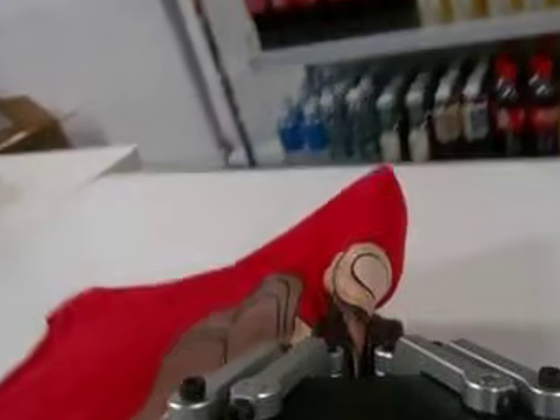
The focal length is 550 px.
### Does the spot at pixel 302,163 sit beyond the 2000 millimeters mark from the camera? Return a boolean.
false

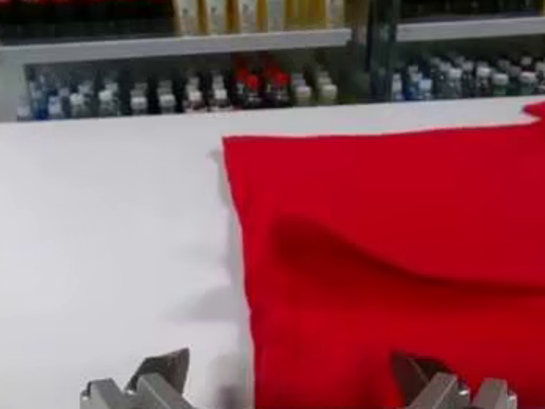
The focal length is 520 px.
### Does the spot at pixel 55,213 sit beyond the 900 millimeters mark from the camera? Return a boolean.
false

